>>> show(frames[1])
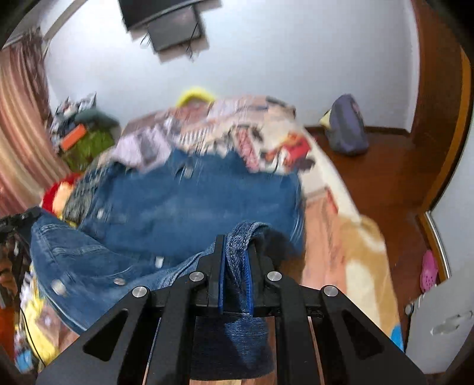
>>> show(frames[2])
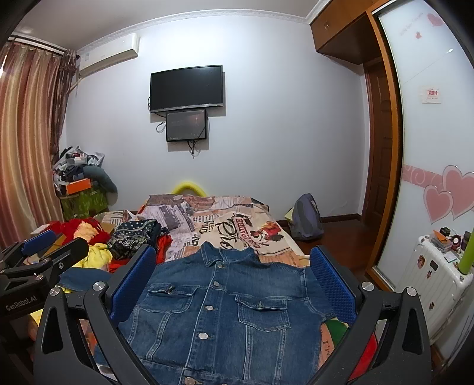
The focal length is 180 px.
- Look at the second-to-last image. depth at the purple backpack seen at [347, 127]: 105.2 cm
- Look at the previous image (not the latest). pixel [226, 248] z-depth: 9.8 cm
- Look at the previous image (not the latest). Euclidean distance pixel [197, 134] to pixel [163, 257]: 48.1 cm
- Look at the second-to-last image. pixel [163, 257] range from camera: 27.8 cm
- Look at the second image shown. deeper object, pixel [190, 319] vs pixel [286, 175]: pixel [286, 175]
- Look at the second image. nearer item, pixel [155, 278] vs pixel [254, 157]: pixel [155, 278]
